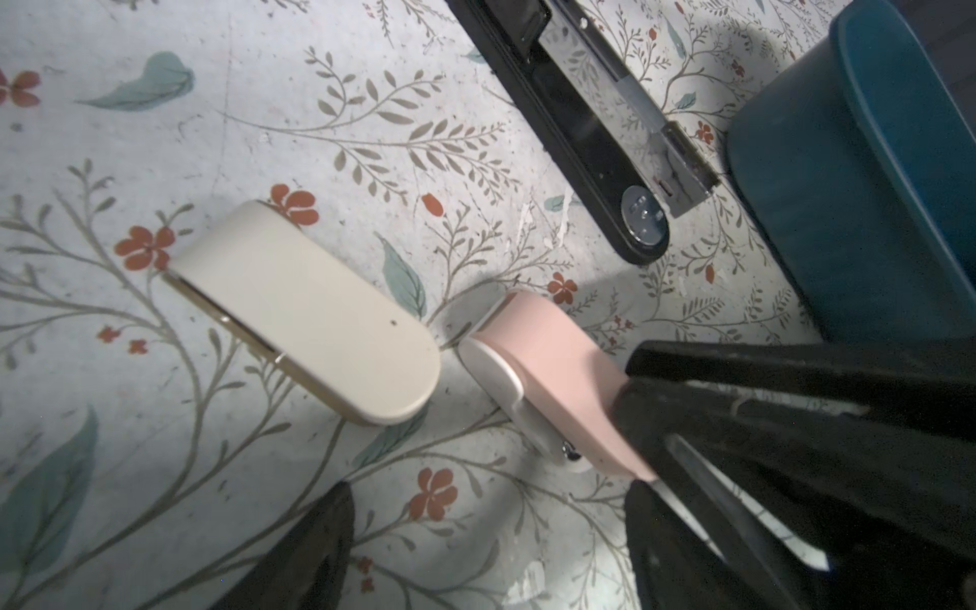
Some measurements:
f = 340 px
Using pixel coordinates with the origin at the top-left corner, does the small pink stapler @ x=540, y=367 have a larger x value than the small beige stapler @ x=259, y=276?
yes
With the camera turned upside down around its lens axis, which side of the small beige stapler @ x=259, y=276 would the small pink stapler @ x=540, y=367 be on, left or right?
left
